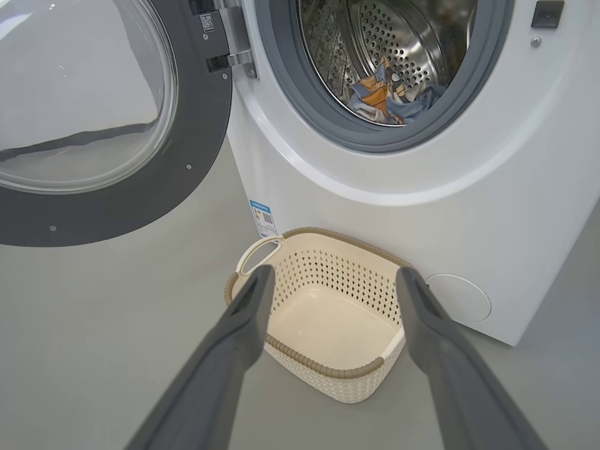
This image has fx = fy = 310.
Which sits further from the lens, the point at (x=539, y=409) or the steel drum at (x=413, y=37)? Answer in a sentence.
Answer:
The more distant is the steel drum at (x=413, y=37).
distance from camera to the clothes at (x=389, y=99)? (Unit: cm) No need to be exact. Tell me briefly.
Answer:
About 49 centimetres.
distance from the point at (x=342, y=189) to the point at (x=582, y=255)? (Unit: cm) No need to be exact. Tell me briefly.
Answer:
Just about 54 centimetres.
Estimate the camera's range to the point at (x=342, y=189). (Unit: cm) No need to be exact. Tell me briefly.
Answer:
Looks like 50 centimetres.
Distance from camera to the point at (x=372, y=88): does it exceed 20 centimetres? Yes or no?
Answer:
Yes.
What's the camera's distance to the point at (x=123, y=173)? (Unit: cm) No need to be exact. Answer in a sentence.
Answer:
It's 44 centimetres away.
